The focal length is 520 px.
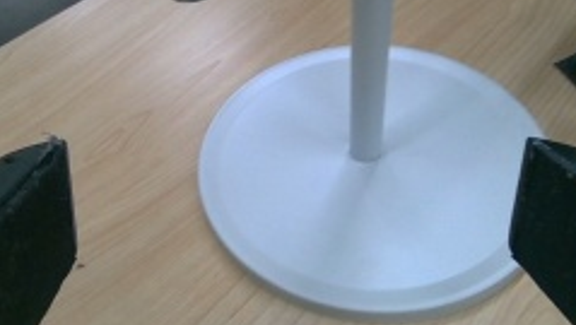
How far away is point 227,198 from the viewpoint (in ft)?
1.00

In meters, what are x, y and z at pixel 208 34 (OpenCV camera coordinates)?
(-0.068, -0.109, 0.436)

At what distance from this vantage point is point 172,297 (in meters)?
0.28

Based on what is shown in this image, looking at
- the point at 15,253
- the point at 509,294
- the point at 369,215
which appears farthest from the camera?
the point at 369,215

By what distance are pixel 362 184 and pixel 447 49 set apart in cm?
15.4

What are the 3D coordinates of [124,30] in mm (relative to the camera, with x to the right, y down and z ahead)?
(-148, -120, 454)

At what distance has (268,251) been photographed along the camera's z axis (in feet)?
0.92

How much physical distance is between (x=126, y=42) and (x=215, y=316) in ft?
0.89

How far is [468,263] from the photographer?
0.27 metres

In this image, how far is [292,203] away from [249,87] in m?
0.11

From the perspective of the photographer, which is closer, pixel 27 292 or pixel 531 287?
pixel 27 292

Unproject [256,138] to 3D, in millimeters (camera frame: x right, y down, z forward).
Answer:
(-21, -16, 336)

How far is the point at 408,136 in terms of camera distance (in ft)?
1.10

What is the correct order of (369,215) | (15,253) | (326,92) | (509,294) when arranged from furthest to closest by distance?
(326,92), (369,215), (509,294), (15,253)

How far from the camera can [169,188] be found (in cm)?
32.6

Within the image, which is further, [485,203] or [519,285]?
[485,203]

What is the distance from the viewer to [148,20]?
460 mm

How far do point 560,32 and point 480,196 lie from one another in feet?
0.58

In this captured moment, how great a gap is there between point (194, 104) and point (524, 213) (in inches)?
12.04

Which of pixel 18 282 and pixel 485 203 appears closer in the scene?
pixel 18 282

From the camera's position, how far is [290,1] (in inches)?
18.19

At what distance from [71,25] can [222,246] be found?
0.30 meters

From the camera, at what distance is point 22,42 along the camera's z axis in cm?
45.6
